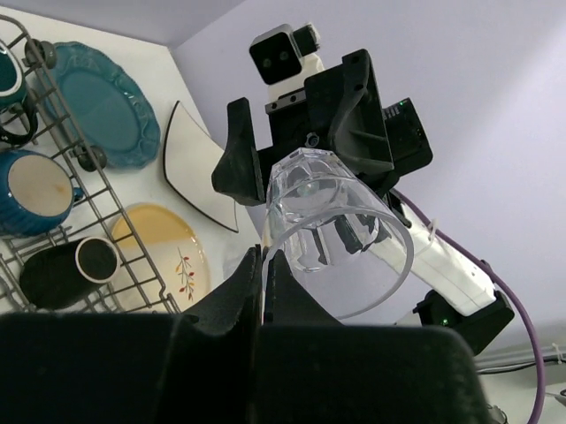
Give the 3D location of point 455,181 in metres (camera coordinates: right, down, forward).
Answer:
(0.389, -0.073, 0.769)

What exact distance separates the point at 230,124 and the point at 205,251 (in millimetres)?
382

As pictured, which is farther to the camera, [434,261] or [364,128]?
[434,261]

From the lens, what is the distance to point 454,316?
0.488 metres

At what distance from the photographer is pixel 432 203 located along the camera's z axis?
0.797m

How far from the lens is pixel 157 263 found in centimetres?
52.4

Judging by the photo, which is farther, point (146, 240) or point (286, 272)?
point (146, 240)

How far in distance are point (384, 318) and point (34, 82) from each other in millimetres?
882

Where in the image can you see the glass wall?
[340,239]

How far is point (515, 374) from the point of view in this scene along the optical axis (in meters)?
0.811

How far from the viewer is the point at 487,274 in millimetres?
486

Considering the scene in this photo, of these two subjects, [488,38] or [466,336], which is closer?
[466,336]

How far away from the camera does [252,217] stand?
90.1 cm

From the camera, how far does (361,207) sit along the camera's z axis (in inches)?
5.17

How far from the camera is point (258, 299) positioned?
92 millimetres

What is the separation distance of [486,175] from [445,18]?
33.5 cm

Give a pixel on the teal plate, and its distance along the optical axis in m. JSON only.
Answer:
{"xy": [102, 107], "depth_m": 0.533}

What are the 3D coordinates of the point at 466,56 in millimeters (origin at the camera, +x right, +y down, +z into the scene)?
(372, -319, 690)

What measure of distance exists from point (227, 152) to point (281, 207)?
143 millimetres
